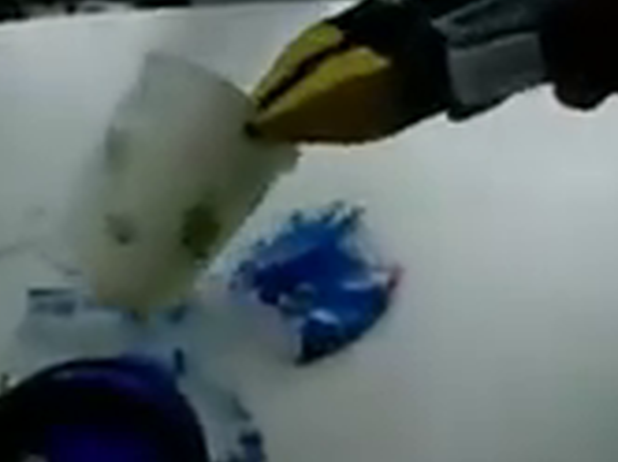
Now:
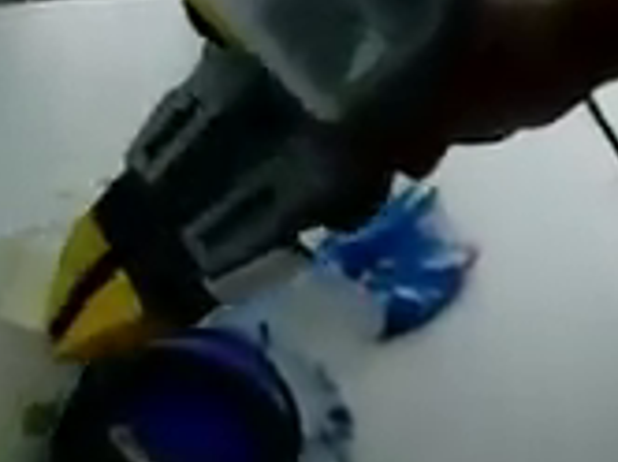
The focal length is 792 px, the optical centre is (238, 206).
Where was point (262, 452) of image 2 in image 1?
out of view
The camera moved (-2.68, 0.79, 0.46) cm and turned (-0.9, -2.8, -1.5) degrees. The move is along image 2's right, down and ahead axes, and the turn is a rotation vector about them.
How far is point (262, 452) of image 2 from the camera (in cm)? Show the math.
Same point in image 1: out of view, so can't triangulate
Depth by eye ≈ 34.3 cm
